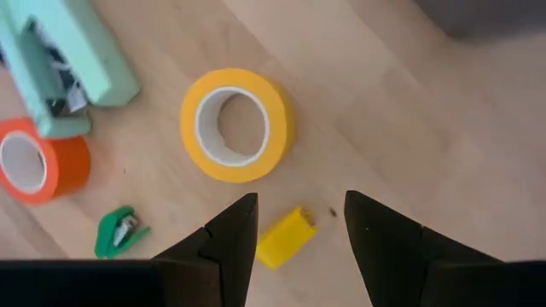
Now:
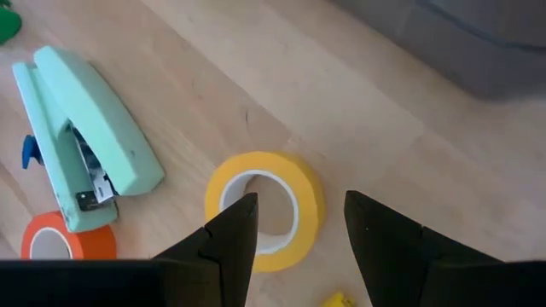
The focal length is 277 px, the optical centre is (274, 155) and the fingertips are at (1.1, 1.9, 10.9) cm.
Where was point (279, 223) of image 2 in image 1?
[251, 141]
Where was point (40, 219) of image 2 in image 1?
[9, 123]
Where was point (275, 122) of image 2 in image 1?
[255, 42]
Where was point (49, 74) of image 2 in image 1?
out of view
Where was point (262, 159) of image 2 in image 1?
[240, 77]
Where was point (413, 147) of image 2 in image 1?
[382, 79]
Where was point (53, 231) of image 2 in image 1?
[23, 137]
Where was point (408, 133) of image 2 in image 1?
[380, 65]
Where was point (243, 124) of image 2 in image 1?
[223, 42]
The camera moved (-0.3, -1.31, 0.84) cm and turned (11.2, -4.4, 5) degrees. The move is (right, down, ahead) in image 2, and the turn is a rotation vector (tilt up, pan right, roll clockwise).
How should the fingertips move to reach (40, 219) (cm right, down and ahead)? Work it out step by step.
Same point in image 1: (9, 123)
Lens distortion: small, but the parallax is too slight for a reliable depth
Estimated depth ≈ 19.3 cm
Right of the camera ≈ -16.5 cm
Down from the camera ≈ 4.6 cm
From the fingertips = (right, down, depth) - fingertips = (-16.5, 4.6, 19.3) - (1.1, 1.9, 10.9) = (-17.6, 2.7, 8.4) cm
Would the fingertips close on that exact spot? no
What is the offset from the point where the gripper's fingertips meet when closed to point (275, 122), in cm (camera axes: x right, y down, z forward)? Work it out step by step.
Same point in image 1: (255, 42)
Lens distortion: small
Corrected for the turn = (255, 42) rotated by (-11.2, 4.4, -5) degrees = (270, 102)
Disparity in y = 102 - 122 = -20 px
Pixels from centre = 102 - 155 = -53 px
Depth = (focal length * move down - pixels from centre * move ahead) / disparity = (277 * (-1.31) - (-53) * 0.84) / (-20) = (-362.87 - (-44.52)) / (-20) = -318.35 / (-20) = 15.9 cm
Right of the camera = (x - centre x) * depth / focal length = (275 - 274) * 15.9 / 277 = 0.1 cm
Down from the camera = (y - centre y) * depth / focal length = (122 - 155) * 15.9 / 277 = -1.9 cm
From the fingertips = (right, down, depth) - fingertips = (0.1, -1.9, 15.9) - (1.1, 1.9, 10.9) = (-1.0, -3.8, 5.0) cm
Would the fingertips close on that exact spot? no
